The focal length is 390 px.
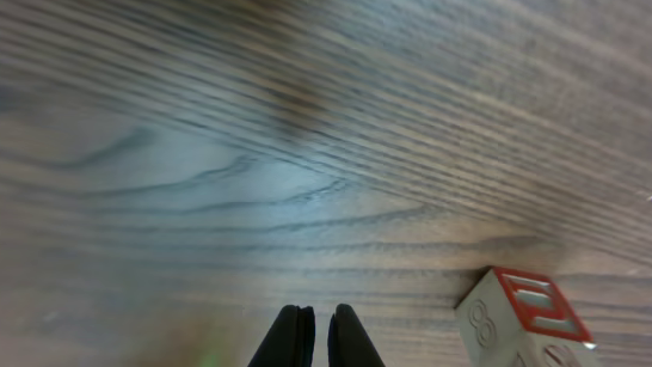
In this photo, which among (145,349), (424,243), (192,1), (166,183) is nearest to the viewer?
(192,1)

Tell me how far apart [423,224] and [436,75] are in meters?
0.054

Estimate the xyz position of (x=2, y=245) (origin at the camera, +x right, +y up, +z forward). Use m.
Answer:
(-0.114, -0.022, 0.130)

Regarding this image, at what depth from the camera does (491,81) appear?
0.109 metres

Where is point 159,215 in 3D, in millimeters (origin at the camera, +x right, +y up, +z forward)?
(-56, -11, 127)

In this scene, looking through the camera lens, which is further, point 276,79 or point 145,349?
point 145,349

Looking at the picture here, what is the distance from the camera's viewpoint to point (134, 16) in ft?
0.299

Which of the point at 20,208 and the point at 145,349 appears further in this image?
the point at 145,349

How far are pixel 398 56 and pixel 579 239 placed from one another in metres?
0.105

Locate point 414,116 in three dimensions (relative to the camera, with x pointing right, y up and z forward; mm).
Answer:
(26, 19, 113)

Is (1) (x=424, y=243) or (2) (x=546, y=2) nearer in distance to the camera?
(2) (x=546, y=2)

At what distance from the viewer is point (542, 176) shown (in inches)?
5.11

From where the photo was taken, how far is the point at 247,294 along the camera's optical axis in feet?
0.507

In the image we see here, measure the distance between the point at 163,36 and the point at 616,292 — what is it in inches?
7.88

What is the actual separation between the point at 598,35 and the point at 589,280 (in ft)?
0.351

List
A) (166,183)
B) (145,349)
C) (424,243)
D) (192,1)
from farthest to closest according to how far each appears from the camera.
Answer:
1. (145,349)
2. (424,243)
3. (166,183)
4. (192,1)

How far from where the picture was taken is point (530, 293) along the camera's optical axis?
14.8cm

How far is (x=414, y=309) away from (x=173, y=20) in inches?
5.58

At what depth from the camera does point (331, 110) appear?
11.0cm

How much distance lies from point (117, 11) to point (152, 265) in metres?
0.089

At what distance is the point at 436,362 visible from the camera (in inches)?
7.70

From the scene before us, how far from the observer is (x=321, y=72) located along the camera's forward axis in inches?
4.06

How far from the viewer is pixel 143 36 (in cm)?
9.4
